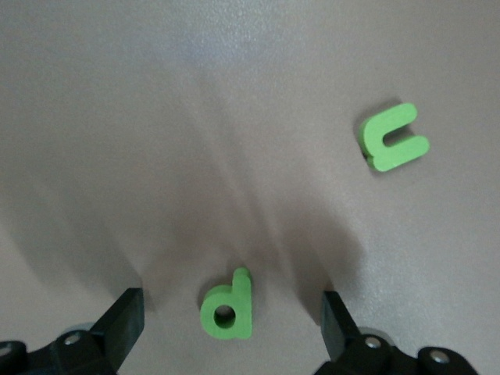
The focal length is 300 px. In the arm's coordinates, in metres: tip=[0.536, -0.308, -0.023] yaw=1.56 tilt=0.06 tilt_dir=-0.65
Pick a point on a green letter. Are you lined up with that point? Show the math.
Green letter: at (237, 296)
Spot straight below the gripper: (233, 305)
Offset right in the image ≈ 0.005 m
Offset up in the image ≈ 0.016 m
Image right, in the arm's axes = (cos(yaw), sin(yaw)) = (cos(1.56), sin(1.56)) = (0.011, 1.000)
Image up, in the arm's axes = (-sin(yaw), cos(yaw)) = (-1.000, 0.011)
Move = offset right × image right + offset up × image up = 0.005 × (0.011, 1.000) + 0.016 × (-1.000, 0.011) = (-0.016, 0.005) m
Target = tip + move = (0.536, -0.308) + (-0.016, 0.005) = (0.520, -0.303) m
Distance to move = √((-0.016)² + 0.005²) = 0.017 m
Lined up (within 0.02 m)? 0.017 < 0.02, so yes
